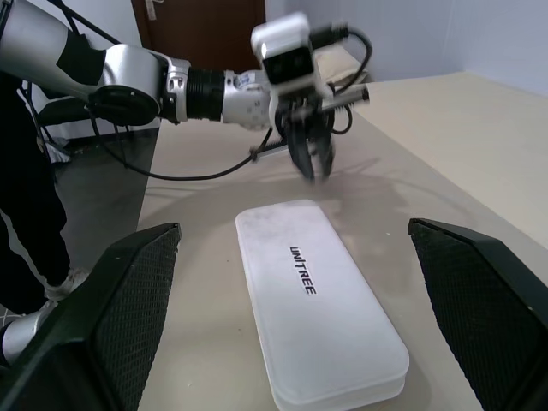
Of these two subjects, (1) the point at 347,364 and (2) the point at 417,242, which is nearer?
(2) the point at 417,242

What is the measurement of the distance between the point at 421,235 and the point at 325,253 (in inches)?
8.50

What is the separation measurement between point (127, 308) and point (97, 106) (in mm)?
331

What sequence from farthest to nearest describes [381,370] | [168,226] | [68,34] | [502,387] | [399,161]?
1. [399,161]
2. [68,34]
3. [381,370]
4. [168,226]
5. [502,387]

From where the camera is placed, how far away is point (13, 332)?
424mm

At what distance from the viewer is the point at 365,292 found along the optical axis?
0.880 feet

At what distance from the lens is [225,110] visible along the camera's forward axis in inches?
15.00

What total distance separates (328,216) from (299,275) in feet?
0.337

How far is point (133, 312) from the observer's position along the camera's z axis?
2.65 inches

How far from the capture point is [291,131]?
0.318 metres

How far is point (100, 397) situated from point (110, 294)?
1.8 centimetres

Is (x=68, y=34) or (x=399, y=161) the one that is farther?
(x=399, y=161)

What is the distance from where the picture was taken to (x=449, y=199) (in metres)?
0.384

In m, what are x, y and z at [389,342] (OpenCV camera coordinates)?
(0.082, 0.094, 0.230)

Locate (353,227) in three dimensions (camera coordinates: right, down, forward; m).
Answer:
(0.088, 0.023, 0.354)

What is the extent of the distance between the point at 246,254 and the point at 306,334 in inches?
3.85

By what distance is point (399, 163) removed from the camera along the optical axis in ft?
1.512

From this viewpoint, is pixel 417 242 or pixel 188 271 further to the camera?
pixel 188 271

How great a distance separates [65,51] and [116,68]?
44mm

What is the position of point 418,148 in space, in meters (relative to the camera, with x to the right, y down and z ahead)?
(0.219, -0.083, 0.494)

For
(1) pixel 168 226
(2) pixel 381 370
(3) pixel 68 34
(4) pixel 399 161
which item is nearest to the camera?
(1) pixel 168 226

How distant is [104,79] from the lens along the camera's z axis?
1.075ft

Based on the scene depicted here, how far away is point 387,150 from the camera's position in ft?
1.624
